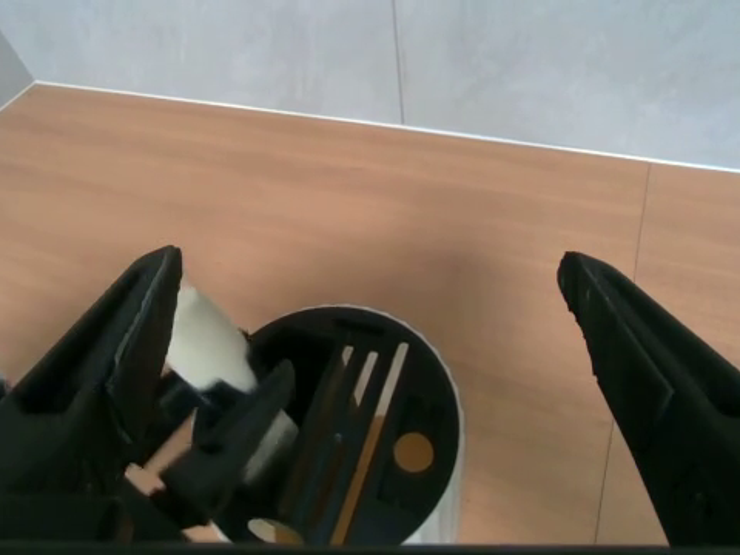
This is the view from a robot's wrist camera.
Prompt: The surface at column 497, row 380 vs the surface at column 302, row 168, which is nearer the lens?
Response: The surface at column 497, row 380.

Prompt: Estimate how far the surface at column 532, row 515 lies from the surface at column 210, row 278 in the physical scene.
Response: 44 centimeters.

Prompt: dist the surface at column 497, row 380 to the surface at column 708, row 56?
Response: 40 centimeters.

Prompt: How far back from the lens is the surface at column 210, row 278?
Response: 63 centimeters.

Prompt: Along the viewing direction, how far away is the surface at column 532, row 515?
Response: 42 centimeters.

